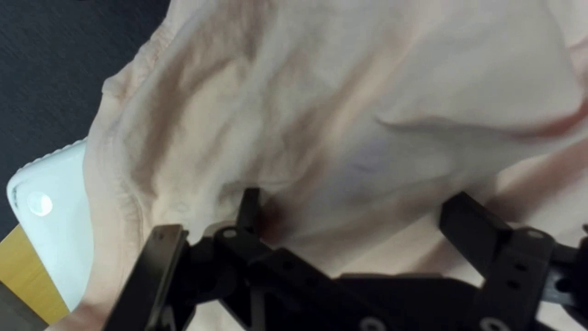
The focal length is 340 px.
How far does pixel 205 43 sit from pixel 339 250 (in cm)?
10.9

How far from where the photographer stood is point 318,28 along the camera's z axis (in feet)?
0.45

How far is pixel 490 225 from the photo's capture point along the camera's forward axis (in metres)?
0.12

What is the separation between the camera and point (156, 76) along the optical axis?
14.1 centimetres

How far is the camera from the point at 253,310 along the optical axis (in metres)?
0.10

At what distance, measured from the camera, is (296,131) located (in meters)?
0.14

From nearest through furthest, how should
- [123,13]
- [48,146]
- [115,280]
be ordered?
[115,280]
[123,13]
[48,146]

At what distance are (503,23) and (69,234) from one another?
0.710 feet

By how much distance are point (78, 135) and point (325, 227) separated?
1.23 meters

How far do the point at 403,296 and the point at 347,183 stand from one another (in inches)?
2.38

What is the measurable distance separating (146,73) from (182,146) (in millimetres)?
36

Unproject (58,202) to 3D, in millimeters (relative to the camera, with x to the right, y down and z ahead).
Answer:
(-116, 18, 167)

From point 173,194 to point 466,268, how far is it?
0.14 meters

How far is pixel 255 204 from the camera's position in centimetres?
13.8

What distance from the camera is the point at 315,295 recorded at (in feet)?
0.26

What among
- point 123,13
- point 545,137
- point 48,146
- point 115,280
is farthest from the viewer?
point 48,146

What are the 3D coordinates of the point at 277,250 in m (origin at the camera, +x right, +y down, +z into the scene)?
(-0.005, 0.025, 0.098)

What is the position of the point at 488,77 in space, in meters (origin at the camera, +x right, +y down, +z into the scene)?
(0.074, -0.034, 0.127)

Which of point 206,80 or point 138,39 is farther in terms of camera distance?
point 138,39

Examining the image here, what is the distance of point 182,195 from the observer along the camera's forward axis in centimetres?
15.9

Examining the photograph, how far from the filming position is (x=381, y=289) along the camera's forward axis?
0.09 meters

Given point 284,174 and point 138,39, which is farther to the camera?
point 138,39

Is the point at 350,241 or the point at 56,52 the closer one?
the point at 350,241
